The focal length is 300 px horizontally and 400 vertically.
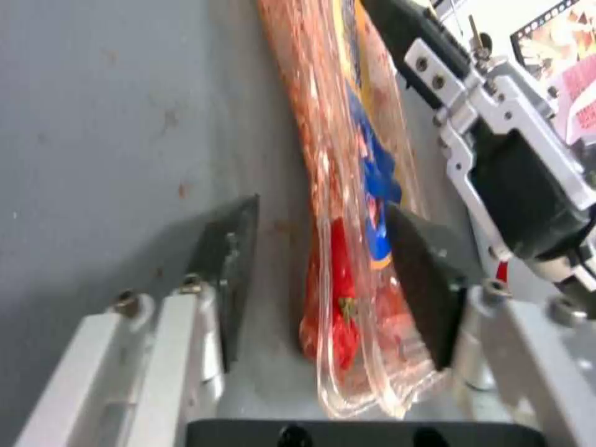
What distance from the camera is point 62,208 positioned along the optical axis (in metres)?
0.08

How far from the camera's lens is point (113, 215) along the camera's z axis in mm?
90

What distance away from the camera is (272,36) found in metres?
0.16

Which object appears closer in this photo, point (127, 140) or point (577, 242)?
point (127, 140)

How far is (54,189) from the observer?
0.08m

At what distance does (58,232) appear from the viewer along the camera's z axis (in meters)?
0.08

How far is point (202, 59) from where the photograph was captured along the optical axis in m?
0.13

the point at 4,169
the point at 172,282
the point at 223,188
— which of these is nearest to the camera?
the point at 4,169

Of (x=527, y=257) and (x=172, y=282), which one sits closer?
(x=172, y=282)

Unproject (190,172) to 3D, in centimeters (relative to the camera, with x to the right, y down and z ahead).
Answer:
(-4.0, -1.4, 11.3)

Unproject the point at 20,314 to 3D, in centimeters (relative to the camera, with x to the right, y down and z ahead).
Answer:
(-6.6, 1.6, 7.0)

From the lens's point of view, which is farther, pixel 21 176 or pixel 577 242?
pixel 577 242

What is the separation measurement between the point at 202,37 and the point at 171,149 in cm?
4.9

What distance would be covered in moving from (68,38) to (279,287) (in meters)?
0.10

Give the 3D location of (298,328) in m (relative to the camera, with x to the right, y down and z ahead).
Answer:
(0.000, 0.035, 0.133)

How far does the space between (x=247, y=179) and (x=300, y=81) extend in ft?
0.14

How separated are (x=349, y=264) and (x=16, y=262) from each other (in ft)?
0.33

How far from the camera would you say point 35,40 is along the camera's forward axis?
3.41 inches

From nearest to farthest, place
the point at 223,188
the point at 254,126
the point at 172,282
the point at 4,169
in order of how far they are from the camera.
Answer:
1. the point at 4,169
2. the point at 172,282
3. the point at 223,188
4. the point at 254,126

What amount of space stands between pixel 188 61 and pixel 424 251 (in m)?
0.11

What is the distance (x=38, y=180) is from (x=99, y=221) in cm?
1.6

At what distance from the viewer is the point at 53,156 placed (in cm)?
8.3

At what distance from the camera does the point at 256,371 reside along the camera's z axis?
4.43 inches
